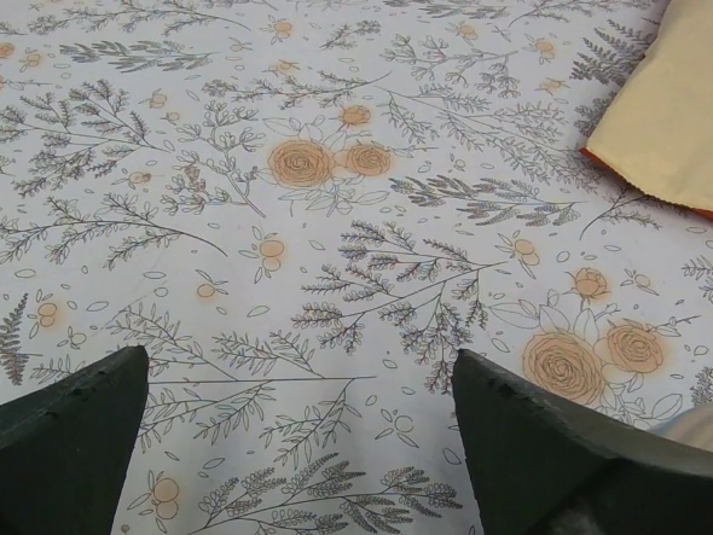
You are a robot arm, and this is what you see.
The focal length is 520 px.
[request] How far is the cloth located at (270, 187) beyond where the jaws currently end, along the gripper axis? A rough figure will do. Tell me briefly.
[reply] Approx. 160mm.
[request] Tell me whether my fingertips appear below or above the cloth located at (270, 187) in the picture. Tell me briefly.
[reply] In the picture, the fingertips are below the cloth located at (270, 187).
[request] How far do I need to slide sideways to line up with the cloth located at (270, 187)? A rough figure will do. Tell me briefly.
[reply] It's 17mm left.
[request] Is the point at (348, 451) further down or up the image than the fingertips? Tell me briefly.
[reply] The point at (348, 451) is further down in the image.
